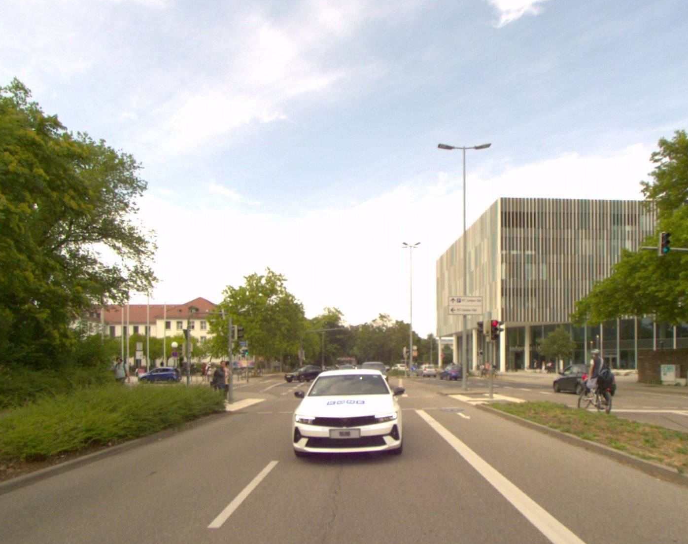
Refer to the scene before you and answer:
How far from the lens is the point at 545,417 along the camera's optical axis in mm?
11116

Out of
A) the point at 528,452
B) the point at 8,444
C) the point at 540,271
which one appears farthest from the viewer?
the point at 540,271

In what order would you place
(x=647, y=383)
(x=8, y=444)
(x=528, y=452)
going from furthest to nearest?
(x=647, y=383)
(x=528, y=452)
(x=8, y=444)

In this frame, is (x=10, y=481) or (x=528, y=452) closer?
(x=10, y=481)

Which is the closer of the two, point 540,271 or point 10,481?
point 10,481

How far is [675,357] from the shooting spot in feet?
91.8

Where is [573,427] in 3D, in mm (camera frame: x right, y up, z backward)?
(5189, -3469, -9433)

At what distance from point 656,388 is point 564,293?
4892 centimetres

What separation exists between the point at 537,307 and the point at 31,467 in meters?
74.1

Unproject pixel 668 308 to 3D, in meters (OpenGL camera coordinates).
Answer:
(18.17, -2.08, -24.48)

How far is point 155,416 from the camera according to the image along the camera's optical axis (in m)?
9.47

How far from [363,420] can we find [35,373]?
16740 mm

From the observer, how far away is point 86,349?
21129 mm

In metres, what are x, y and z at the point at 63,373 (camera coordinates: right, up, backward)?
(-10.94, -4.01, -17.56)

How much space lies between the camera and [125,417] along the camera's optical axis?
8651 millimetres

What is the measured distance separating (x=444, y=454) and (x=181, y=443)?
5.80m

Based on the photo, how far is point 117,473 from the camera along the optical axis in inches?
267

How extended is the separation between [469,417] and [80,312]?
48.7 ft

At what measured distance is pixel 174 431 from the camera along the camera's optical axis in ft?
33.7

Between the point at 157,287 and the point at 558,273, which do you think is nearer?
the point at 157,287

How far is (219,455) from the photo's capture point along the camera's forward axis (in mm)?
8029

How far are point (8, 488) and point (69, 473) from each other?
0.82 metres

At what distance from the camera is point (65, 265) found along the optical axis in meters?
29.7
